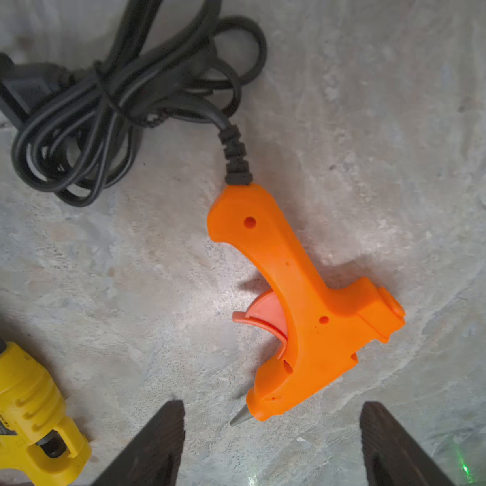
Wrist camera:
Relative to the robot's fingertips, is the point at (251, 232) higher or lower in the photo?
In the photo, the point at (251, 232) appears higher than the robot's fingertips.
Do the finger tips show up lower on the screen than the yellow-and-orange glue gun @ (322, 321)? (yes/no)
Yes.
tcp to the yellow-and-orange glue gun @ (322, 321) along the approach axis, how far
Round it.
About 4 cm, forward only.
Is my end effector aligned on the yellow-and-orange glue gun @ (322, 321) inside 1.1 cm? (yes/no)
No
